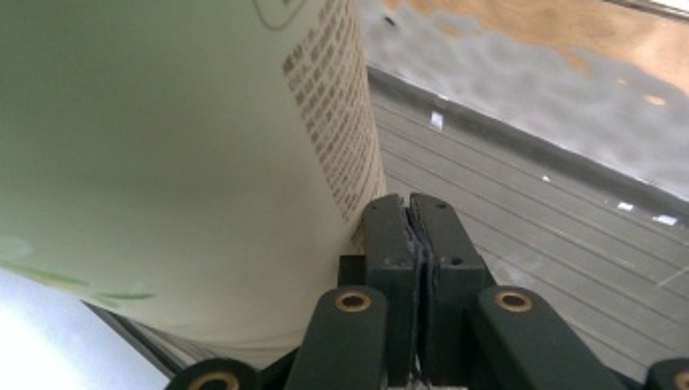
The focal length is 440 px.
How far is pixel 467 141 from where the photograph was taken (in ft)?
0.647

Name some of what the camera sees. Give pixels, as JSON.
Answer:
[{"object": "green bottle", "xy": [141, 115]}]

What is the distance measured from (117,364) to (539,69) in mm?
202

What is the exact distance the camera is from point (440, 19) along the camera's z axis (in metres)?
0.174

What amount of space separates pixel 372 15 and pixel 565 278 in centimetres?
13.8

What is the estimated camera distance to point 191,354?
17.3 cm

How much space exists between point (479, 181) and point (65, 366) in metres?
0.187

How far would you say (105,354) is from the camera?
7.06 inches

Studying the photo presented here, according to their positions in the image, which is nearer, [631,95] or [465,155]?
[631,95]

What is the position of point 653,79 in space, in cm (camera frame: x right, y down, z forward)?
(10.2, -3.8, 13.8)

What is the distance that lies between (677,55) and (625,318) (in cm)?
9.0

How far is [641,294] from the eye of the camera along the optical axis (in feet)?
0.504

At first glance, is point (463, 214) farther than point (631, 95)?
Yes

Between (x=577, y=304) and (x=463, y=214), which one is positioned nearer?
(x=577, y=304)

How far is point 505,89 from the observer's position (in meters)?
0.183

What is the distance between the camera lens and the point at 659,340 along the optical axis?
146 mm

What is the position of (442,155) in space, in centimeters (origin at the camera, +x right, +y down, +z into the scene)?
(4.5, -1.8, 19.6)

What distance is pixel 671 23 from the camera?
0.123 m
